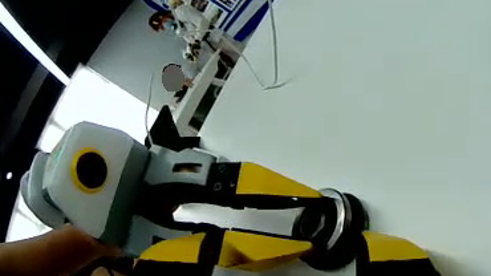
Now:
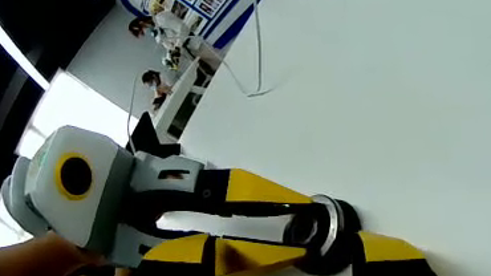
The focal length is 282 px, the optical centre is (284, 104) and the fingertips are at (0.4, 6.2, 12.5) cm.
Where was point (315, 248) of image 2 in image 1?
[322, 242]
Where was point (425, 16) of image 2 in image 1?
[438, 6]
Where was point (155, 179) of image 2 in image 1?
[170, 173]
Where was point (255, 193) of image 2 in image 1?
[264, 186]
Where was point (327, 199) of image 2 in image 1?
[335, 193]
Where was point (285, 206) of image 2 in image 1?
[294, 199]
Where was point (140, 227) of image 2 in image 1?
[154, 219]
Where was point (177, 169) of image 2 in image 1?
[190, 162]
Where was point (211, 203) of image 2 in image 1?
[223, 196]
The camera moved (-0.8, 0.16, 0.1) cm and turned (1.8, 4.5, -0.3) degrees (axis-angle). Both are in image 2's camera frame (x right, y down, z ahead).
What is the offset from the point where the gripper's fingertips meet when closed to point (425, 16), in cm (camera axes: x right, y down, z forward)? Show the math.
Same point in image 1: (438, 6)
Lens distortion: too large to triangulate
Depth ≈ 18.0 cm
Right of the camera ≈ 10.3 cm
Down from the camera ≈ -6.5 cm
From the fingertips = (right, down, depth) − fingertips = (10.3, -6.5, 18.0) − (0.4, 6.2, 12.5) = (9.9, -12.7, 5.5) cm
Between the fingers? no
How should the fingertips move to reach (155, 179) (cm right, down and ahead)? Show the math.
Same point in image 1: (170, 173)
Lens distortion: too large to triangulate
Depth ≈ 16.3 cm
Right of the camera ≈ -8.2 cm
Down from the camera ≈ 4.8 cm
From the fingertips = (right, down, depth) − fingertips = (-8.2, 4.8, 16.3) − (0.4, 6.2, 12.5) = (-8.6, -1.4, 3.8) cm
Between the fingers? no
